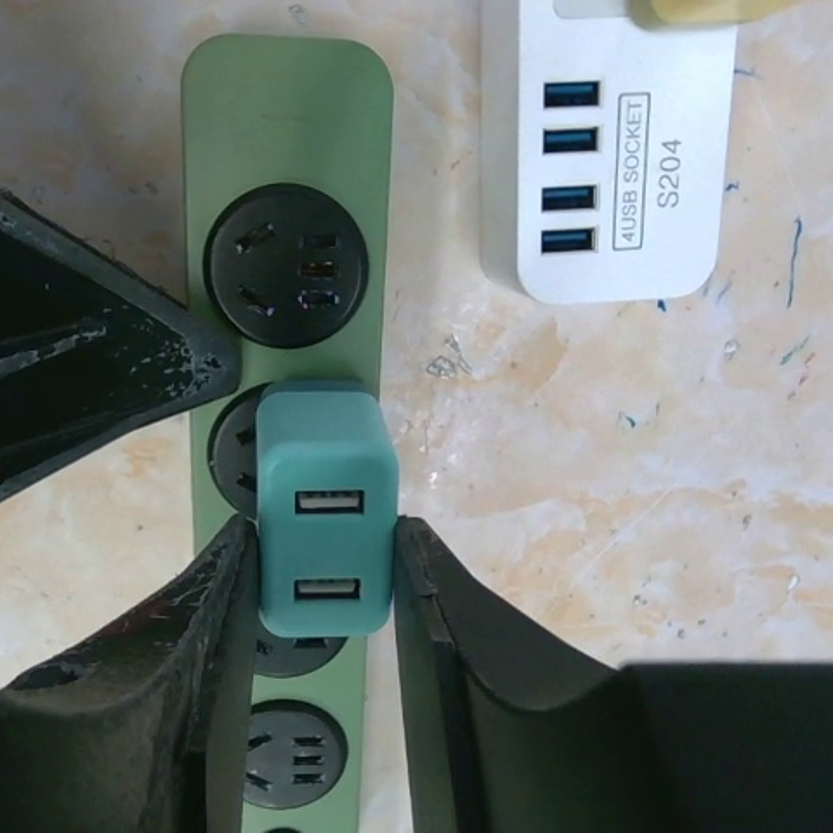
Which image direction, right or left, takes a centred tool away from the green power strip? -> right
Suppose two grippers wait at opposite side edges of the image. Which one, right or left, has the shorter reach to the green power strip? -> left
